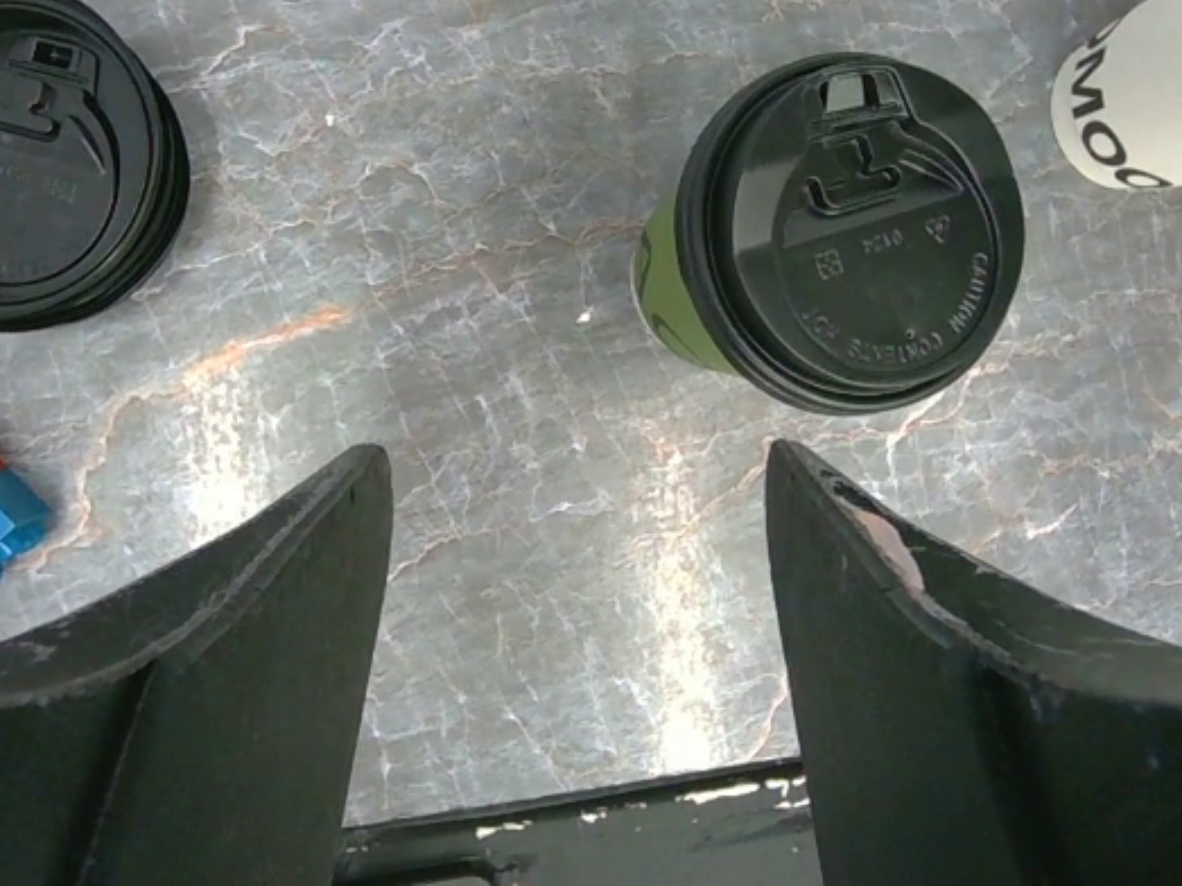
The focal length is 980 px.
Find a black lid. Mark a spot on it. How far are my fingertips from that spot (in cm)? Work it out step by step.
Where the fingertips would meet: at (574, 468), depth ~ 14.9 cm
Black lid: at (848, 190), depth ~ 23.1 cm
Ahead = object depth - fingertip depth = 23.1 - 14.9 = 8.2 cm
Right of the fingertips ~ 6.4 cm
Down from the fingertips ~ -5.5 cm
Distance = sqrt(ahead**2 + right**2 + down**2) = sqrt(8.2**2 + 6.4**2 + (-5.5)**2) = 11.8 cm
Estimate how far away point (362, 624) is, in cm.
12.8
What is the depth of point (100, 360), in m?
0.304
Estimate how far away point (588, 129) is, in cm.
34.0
